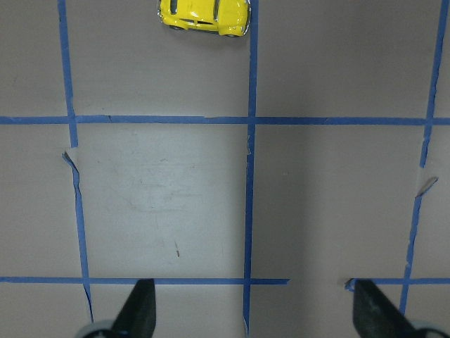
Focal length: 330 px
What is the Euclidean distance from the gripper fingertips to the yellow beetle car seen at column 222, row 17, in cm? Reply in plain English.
The separation between the fingertips and the yellow beetle car seen at column 222, row 17 measures 33.5 cm.
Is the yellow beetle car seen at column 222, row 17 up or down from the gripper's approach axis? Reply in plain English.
In the gripper's frame, the vertical direction toward the yellow beetle car seen at column 222, row 17 is up.
